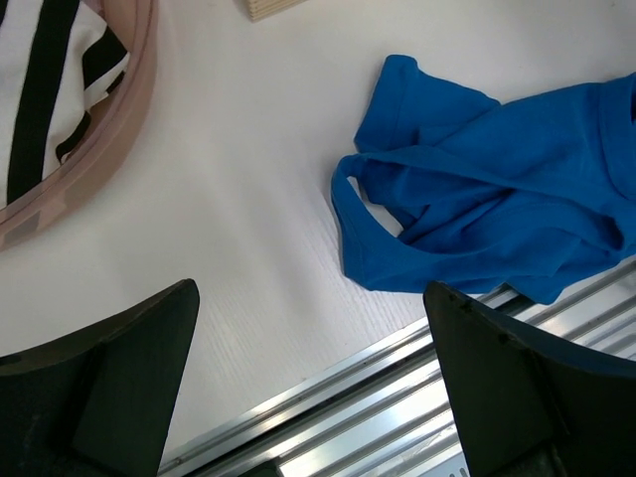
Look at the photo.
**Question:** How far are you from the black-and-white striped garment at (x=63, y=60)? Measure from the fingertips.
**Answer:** 26.3 cm in a straight line.

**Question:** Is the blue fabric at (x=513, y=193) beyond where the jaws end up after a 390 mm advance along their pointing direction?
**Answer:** no

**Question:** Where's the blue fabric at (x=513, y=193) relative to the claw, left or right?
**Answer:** Right, that's it.

